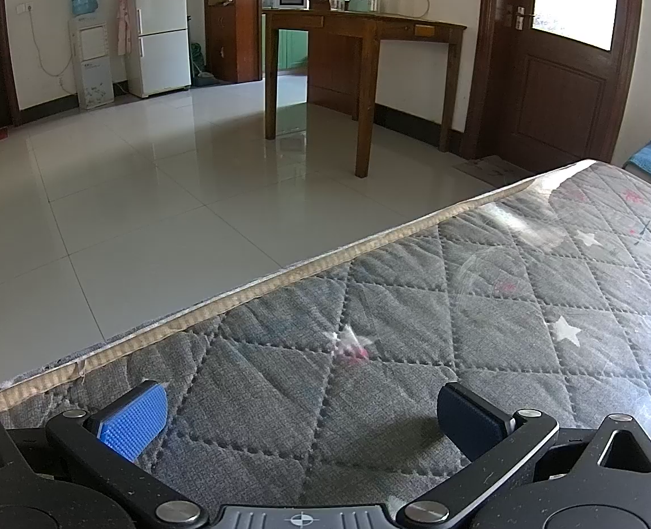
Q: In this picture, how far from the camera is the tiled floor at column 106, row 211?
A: 1.627 m.
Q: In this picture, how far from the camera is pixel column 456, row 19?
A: 2.036 m.
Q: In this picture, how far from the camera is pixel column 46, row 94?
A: 2.934 m.
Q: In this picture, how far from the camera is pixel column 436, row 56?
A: 2.231 m.
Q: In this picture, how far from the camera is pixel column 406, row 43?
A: 2.348 m.
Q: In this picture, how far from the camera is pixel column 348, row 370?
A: 0.208 m.
